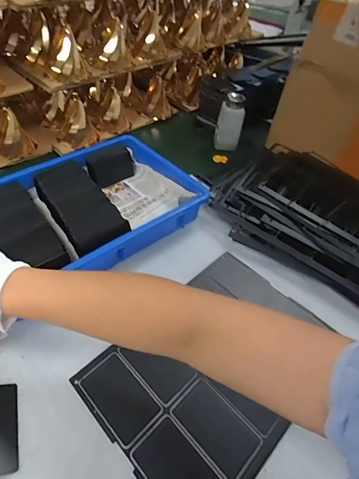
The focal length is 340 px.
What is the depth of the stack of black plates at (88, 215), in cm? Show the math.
Edge pixels: (53, 167), (104, 244)
Physical size ≈ 15.8 cm
Apparent size = √((104 − 53)² + (244 − 167)²) = 92 px
Distance from the camera = focal length × physical size ÷ apparent size = 340 × 15.8 ÷ 92 = 58.4 cm
